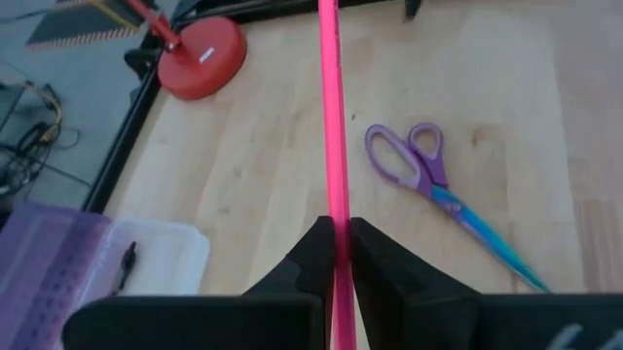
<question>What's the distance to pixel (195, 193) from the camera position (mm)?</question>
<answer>392mm</answer>
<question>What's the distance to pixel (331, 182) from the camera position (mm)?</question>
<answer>107mm</answer>
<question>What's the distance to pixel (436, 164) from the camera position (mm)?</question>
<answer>298mm</answer>
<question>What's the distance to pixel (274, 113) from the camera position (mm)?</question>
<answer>404mm</answer>
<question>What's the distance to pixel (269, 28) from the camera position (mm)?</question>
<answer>480mm</answer>
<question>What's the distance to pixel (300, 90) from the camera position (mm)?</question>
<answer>406mm</answer>
